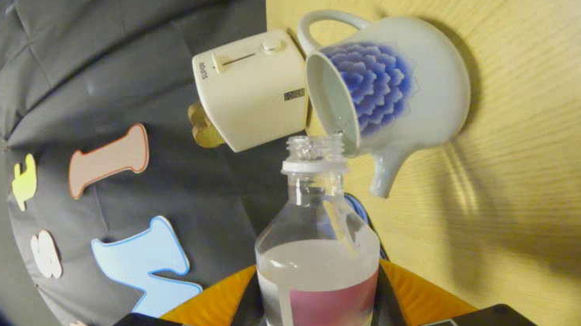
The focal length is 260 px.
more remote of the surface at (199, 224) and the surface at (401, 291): the surface at (199, 224)
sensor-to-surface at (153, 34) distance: 23 inches
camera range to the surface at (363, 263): 4 inches
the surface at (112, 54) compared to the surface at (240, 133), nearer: the surface at (240, 133)
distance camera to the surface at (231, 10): 22 inches
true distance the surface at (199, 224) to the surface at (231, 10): 25 inches
